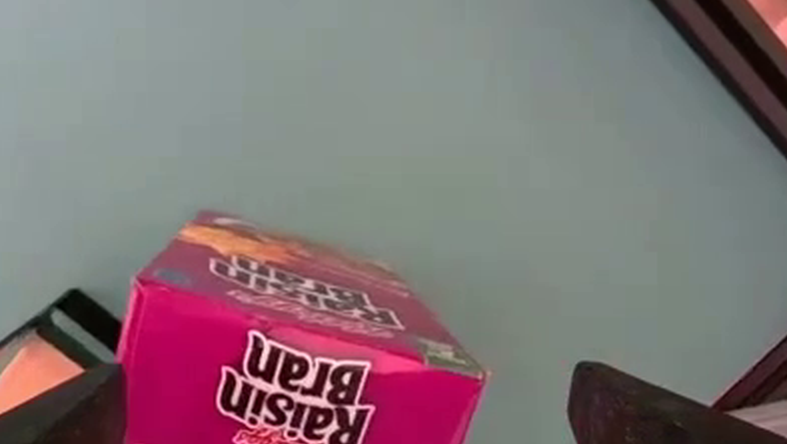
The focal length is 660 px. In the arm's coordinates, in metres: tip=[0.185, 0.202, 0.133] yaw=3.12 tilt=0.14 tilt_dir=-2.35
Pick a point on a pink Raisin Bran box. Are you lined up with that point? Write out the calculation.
Pink Raisin Bran box: at (302, 409)
Where the gripper would land: (349, 364)
Gap right in the image ≈ -0.009 m
Gap up in the image ≈ -0.008 m
Image right, in the arm's axes = (cos(yaw), sin(yaw)) = (cos(3.12), sin(3.12)) = (-1.000, 0.022)
Image up, in the arm's axes = (-sin(yaw), cos(yaw)) = (-0.022, -1.000)
Move = gap right × image right + gap up × image up = -0.009 × (-1.000, 0.022) + (-0.008) × (-0.022, -1.000) = (0.009, 0.008) m
New position = tip + move = (0.185, 0.202) + (0.009, 0.008) = (0.194, 0.210) m
Length of the move = √(0.009² + 0.008²) = 0.012 m
Lined up (within 0.02 m)? 0.012 < 0.02, so yes
